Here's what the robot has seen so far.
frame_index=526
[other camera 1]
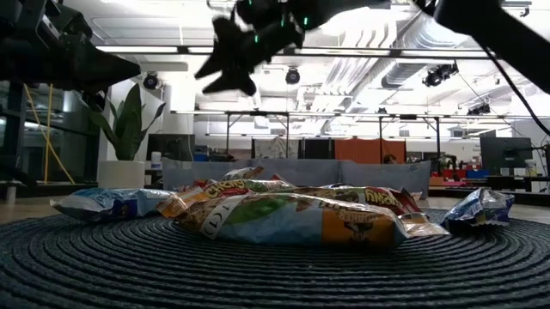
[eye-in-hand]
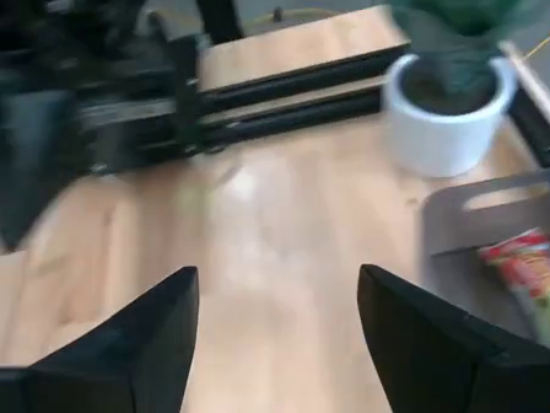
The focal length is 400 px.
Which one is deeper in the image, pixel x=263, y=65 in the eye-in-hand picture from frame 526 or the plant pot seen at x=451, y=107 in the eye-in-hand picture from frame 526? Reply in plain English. Comparing pixel x=263, y=65 in the eye-in-hand picture from frame 526 and the plant pot seen at x=451, y=107 in the eye-in-hand picture from frame 526, the more distant object is pixel x=263, y=65 in the eye-in-hand picture from frame 526.
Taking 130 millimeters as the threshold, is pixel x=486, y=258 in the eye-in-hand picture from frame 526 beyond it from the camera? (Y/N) Y
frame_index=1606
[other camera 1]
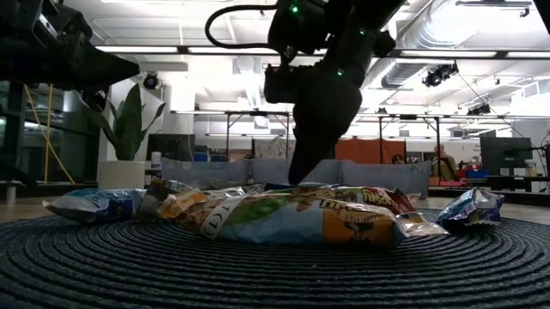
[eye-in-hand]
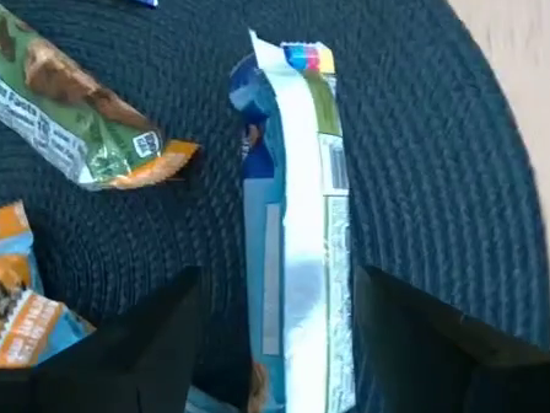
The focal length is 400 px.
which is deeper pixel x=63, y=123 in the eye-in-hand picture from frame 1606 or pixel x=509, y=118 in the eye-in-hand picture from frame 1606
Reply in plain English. As for pixel x=63, y=123 in the eye-in-hand picture from frame 1606 and pixel x=509, y=118 in the eye-in-hand picture from frame 1606, the farther away is pixel x=509, y=118 in the eye-in-hand picture from frame 1606.
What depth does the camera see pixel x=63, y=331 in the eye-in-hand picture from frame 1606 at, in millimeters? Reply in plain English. Relative to the camera, pixel x=63, y=331 in the eye-in-hand picture from frame 1606 sits at a depth of 121 millimeters.
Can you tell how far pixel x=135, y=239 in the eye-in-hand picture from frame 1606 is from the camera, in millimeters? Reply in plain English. The camera is separated from pixel x=135, y=239 in the eye-in-hand picture from frame 1606 by 144 millimeters.
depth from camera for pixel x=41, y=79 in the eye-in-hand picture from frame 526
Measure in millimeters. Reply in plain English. From where the picture was taken, pixel x=41, y=79 in the eye-in-hand picture from frame 526 is about 210 millimeters away.
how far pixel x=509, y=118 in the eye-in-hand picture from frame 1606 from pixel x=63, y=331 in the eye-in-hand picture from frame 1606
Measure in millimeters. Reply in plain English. Pixel x=509, y=118 in the eye-in-hand picture from frame 1606 and pixel x=63, y=331 in the eye-in-hand picture from frame 1606 sit about 171 millimeters from each other.
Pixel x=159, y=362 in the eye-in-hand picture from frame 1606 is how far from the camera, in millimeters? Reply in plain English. Looking through the camera, pixel x=159, y=362 in the eye-in-hand picture from frame 1606 is about 66 millimeters away.
